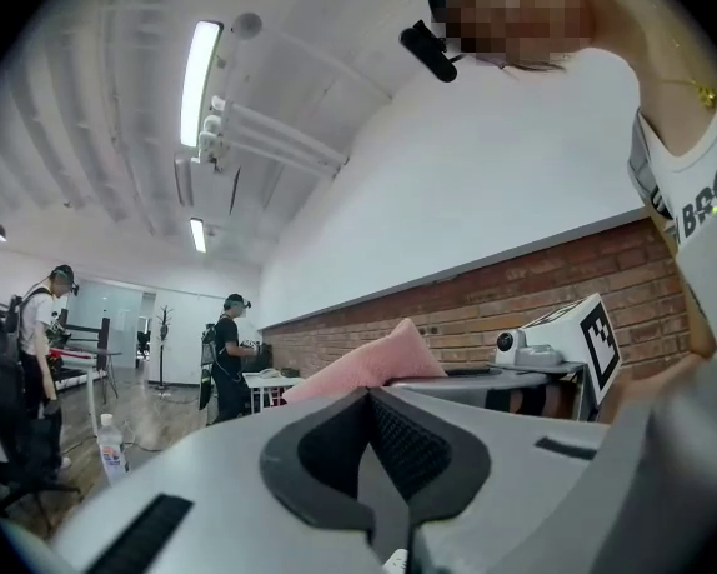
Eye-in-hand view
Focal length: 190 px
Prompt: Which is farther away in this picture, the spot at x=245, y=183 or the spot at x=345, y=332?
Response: spot at x=245, y=183

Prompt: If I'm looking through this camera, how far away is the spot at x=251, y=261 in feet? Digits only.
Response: 15.3

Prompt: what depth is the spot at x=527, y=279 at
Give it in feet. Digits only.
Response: 1.8

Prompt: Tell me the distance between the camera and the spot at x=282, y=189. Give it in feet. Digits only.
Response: 8.1

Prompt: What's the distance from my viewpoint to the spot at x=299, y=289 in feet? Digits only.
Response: 6.9

